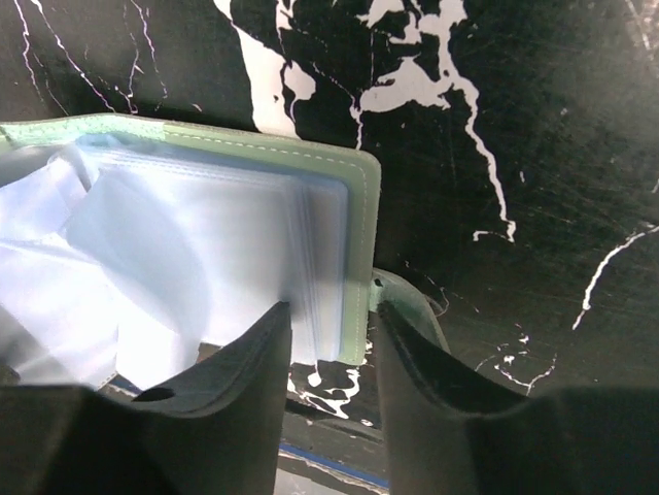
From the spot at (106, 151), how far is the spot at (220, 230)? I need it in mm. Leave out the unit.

38

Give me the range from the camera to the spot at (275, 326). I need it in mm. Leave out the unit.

117

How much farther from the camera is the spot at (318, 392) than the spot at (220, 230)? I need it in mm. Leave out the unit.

86

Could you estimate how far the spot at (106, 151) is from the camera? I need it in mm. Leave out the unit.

125

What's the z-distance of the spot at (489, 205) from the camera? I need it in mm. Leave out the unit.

107

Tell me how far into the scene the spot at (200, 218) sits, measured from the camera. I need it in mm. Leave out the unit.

134

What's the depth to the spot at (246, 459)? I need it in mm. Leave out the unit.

77

